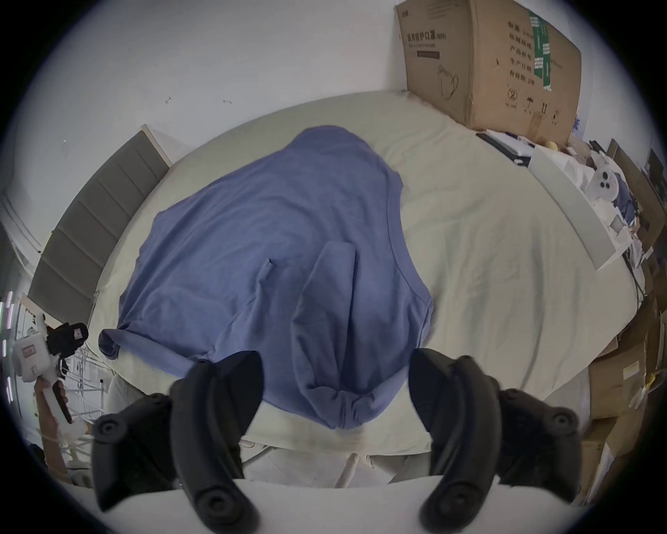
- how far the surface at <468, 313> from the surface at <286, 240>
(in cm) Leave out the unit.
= 24.1
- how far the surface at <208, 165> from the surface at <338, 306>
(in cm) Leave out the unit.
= 69.5
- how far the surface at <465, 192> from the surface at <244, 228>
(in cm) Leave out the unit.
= 35.9
